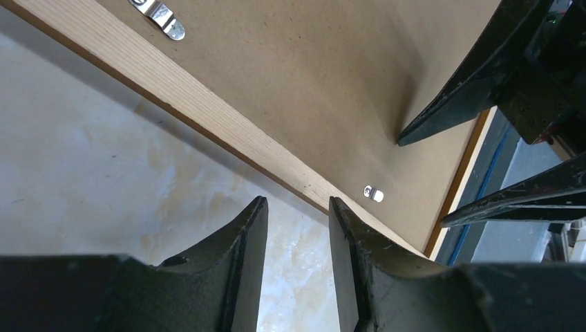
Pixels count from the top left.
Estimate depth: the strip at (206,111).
Approximately 4.8 in.
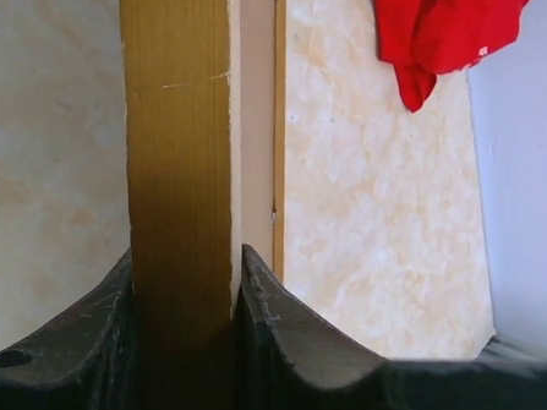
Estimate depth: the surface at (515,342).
Approximately 34.2 in.
